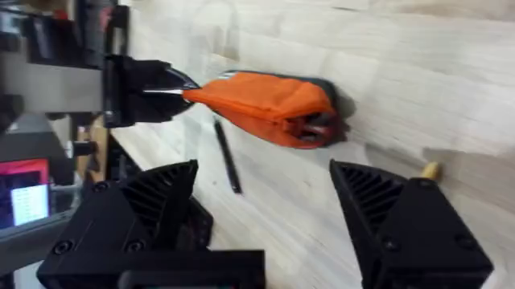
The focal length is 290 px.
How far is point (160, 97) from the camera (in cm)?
41.8
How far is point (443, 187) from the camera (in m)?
0.263
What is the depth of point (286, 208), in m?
0.409
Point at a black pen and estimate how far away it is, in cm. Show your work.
Pixel: (219, 129)
Edges: (216, 118), (237, 192)
Apparent span = sqrt((237 - 216)^2 + (192 - 118)^2) = 77 px
True span: about 13.5 cm
Depth = focal length * true span / apparent span = 290 * 13.5 / 77 = 50.8 cm
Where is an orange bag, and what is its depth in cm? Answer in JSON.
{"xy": [278, 105], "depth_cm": 29.8}
